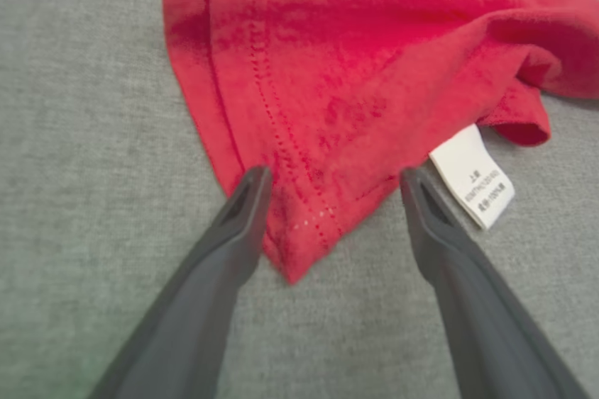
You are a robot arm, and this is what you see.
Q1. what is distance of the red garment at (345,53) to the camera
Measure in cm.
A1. 13.2 centimeters.

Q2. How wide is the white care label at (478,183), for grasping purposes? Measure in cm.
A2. 3.1 centimeters.

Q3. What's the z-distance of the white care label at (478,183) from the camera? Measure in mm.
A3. 121 millimeters.

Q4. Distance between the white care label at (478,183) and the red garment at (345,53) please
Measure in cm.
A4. 6.7 centimeters.

